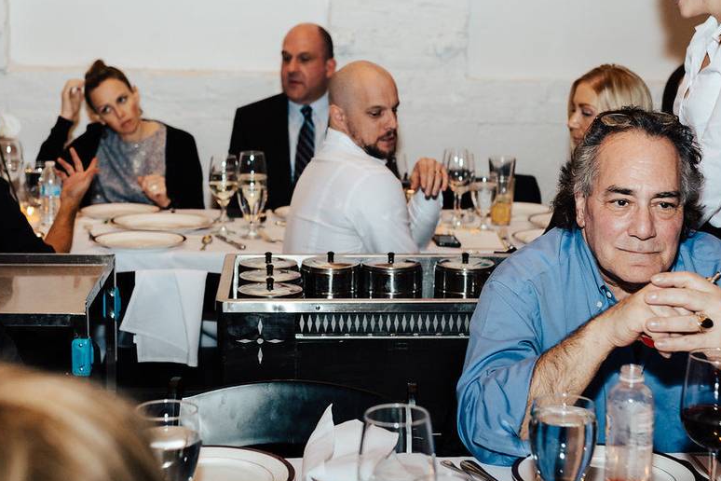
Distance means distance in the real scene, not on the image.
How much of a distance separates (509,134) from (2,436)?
5216mm

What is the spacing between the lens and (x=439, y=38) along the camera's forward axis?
550 centimetres

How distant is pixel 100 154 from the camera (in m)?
4.97

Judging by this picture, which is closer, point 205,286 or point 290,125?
point 205,286

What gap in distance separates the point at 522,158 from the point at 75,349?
3.65 meters

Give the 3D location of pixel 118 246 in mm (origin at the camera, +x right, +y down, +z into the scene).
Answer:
(-847, 21, 3642)

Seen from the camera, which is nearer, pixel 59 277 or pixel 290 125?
pixel 59 277

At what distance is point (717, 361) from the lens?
4.54ft

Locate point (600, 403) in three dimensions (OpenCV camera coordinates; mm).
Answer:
(458, 310, 1987)

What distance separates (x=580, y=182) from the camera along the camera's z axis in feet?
6.66

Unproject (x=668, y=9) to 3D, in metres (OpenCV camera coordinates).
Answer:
(1.69, -1.27, 5.69)

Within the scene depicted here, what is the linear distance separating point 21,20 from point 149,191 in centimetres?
166

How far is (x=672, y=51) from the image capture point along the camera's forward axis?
225 inches

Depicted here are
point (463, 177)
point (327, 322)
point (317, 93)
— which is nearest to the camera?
point (327, 322)

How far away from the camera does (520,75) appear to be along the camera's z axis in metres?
5.66

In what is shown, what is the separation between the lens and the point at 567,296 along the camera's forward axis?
2.02 metres

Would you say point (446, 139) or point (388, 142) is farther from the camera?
point (446, 139)

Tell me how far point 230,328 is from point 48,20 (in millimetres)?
3441

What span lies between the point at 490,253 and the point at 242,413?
1.27 metres

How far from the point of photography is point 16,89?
5445mm

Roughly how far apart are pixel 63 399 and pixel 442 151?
509 cm

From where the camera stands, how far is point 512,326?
192 cm

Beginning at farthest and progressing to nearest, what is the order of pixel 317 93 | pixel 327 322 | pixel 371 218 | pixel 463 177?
pixel 317 93
pixel 463 177
pixel 371 218
pixel 327 322
